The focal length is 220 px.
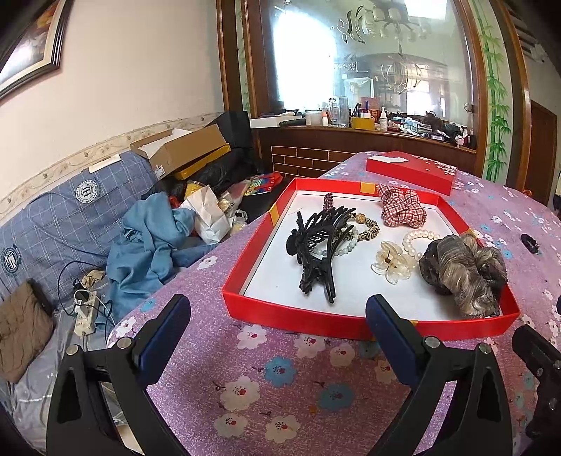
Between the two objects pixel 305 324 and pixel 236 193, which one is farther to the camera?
pixel 236 193

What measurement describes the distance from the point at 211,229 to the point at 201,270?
1.969 ft

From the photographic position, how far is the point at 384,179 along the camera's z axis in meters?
0.457

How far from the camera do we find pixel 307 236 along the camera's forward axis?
0.194 metres

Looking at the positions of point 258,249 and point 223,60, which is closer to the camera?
point 258,249

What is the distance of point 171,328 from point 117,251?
0.850 m

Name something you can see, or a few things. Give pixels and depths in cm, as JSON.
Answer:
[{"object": "red tray", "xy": [290, 315], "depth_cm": 13.4}, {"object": "desk", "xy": [281, 379], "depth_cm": 11.5}]

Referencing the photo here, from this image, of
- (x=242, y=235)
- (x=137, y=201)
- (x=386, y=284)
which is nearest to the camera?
(x=386, y=284)

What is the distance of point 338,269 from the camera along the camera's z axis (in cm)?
20.0

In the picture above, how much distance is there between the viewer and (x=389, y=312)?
8.7 centimetres

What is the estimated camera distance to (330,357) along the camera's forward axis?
12.9 cm

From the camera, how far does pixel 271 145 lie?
1189 mm

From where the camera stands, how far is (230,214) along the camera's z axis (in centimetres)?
99.0

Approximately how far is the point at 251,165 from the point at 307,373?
117.2 cm

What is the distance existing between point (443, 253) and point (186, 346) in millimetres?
202

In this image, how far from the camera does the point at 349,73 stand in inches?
34.45

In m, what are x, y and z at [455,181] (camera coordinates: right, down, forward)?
(0.521, -0.156, 0.462)

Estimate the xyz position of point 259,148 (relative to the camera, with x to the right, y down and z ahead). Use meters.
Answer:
(-0.117, -0.532, 1.261)
